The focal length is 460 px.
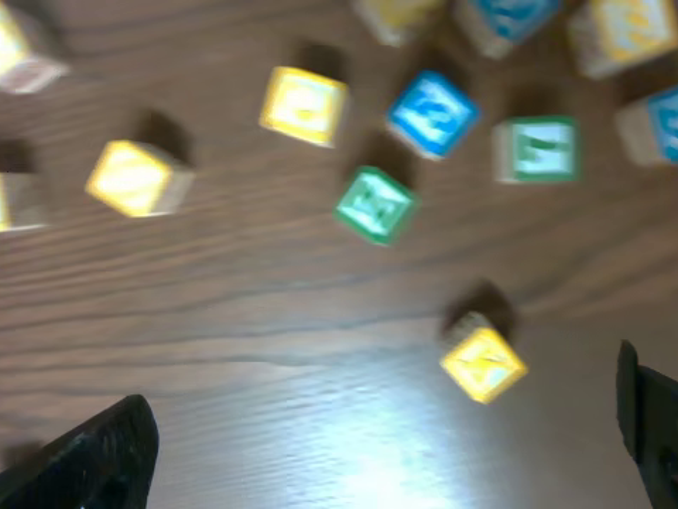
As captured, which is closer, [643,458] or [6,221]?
[643,458]

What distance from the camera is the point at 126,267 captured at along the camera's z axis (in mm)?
277

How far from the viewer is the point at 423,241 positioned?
0.844 ft

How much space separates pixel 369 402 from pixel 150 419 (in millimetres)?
191

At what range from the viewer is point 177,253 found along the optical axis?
0.894 ft

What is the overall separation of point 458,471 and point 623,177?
19.7 cm

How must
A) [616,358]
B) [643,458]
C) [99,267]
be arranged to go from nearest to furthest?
[643,458] → [616,358] → [99,267]

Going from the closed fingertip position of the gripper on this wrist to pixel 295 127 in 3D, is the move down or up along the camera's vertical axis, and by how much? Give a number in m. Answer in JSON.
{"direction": "up", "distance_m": 0.096}

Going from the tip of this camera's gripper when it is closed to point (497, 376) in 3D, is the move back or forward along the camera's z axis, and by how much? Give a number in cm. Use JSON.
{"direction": "forward", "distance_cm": 13.7}

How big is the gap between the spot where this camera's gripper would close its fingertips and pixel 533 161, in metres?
0.169

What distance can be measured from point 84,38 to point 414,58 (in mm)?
183

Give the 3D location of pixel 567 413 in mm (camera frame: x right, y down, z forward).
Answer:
(135, 94, 262)

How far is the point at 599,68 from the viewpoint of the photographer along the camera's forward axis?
0.730 ft

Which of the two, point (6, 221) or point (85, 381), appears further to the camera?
point (85, 381)

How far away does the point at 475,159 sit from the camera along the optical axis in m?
0.248

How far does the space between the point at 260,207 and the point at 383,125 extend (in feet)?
0.272

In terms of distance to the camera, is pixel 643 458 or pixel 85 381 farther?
pixel 85 381

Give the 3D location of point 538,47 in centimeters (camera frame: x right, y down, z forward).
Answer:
(10.8, -11.1, 23.7)

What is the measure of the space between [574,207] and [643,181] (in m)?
0.040

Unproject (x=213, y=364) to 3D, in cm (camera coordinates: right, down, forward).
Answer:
(-7.4, 6.5, 28.0)

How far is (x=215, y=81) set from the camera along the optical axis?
0.257 m

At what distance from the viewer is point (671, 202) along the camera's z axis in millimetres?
240

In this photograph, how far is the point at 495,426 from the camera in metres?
0.267

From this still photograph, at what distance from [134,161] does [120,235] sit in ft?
0.190

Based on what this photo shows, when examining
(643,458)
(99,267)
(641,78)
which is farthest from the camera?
(99,267)

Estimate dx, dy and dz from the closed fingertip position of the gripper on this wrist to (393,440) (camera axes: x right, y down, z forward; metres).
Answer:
(0.026, 0.078, 0.180)

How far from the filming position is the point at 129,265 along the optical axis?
0.276 m
